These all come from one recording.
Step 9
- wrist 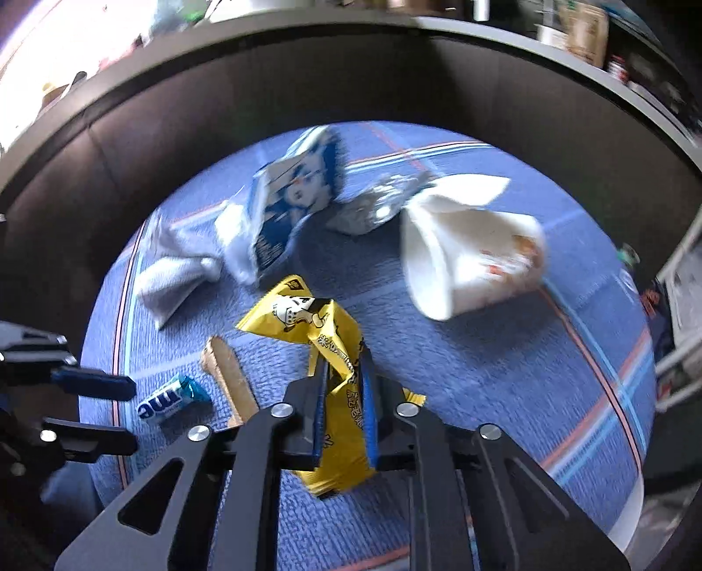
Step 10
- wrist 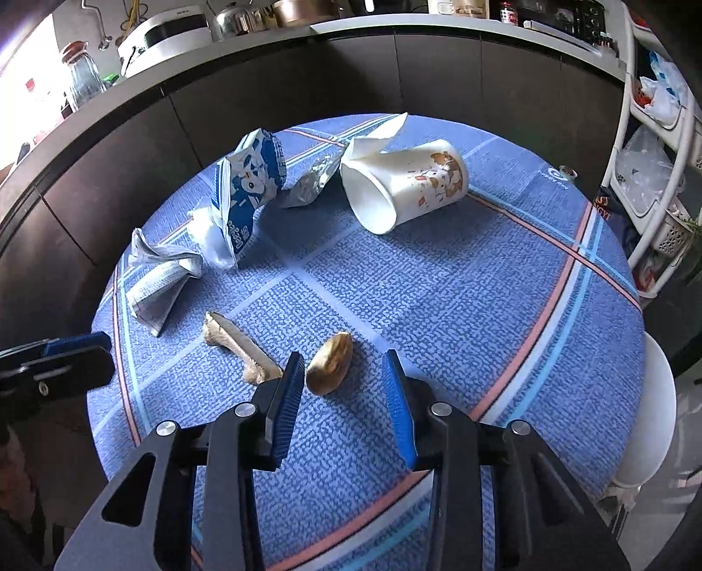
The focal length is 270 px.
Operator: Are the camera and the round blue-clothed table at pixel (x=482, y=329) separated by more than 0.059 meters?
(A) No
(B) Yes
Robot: B
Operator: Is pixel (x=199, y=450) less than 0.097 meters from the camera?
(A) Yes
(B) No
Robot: A
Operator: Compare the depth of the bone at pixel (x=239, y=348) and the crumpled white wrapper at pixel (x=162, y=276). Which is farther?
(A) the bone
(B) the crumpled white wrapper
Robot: B
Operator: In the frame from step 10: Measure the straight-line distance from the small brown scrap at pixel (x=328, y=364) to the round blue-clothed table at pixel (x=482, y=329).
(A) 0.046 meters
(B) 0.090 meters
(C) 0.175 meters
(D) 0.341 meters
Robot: B
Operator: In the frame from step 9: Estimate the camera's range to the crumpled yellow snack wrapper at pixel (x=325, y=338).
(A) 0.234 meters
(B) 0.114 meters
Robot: B
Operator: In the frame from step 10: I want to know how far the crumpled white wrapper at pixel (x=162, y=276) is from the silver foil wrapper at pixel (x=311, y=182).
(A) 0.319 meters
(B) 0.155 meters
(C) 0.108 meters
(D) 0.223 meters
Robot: B
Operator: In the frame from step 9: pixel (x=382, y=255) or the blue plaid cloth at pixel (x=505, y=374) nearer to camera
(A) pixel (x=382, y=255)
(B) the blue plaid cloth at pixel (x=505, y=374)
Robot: B
